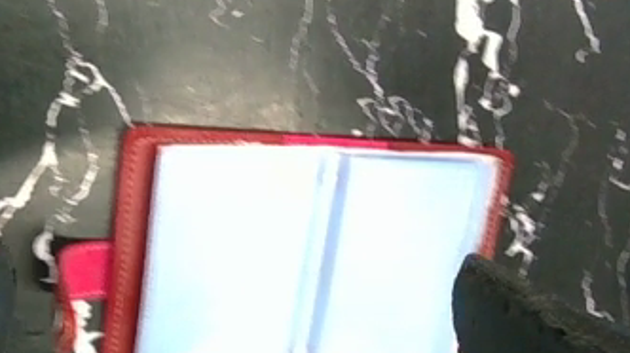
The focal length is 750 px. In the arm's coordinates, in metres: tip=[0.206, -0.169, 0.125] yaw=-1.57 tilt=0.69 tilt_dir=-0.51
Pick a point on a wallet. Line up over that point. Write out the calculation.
Wallet: pixel (272, 262)
Spot straight below the gripper: (112, 142)
Error right in the image ≈ 0.054 m
Error up in the image ≈ -0.048 m
Image right, in the arm's axes = (cos(yaw), sin(yaw)) = (cos(-1.57), sin(-1.57)) = (0.001, -1.000)
Image up, in the arm's axes = (-sin(yaw), cos(yaw)) = (1.000, 0.001)
Move = error right × image right + error up × image up = 0.054 × (0.001, -1.000) + (-0.048) × (1.000, 0.001) = (-0.048, -0.054) m
New position = tip + move = (0.206, -0.169) + (-0.048, -0.054) = (0.158, -0.223) m
Distance to move = √((-0.048)² + (-0.054)²) = 0.072 m
Lined up before the move (within 0.02 m)? 0.072 ≥ 0.02, so no
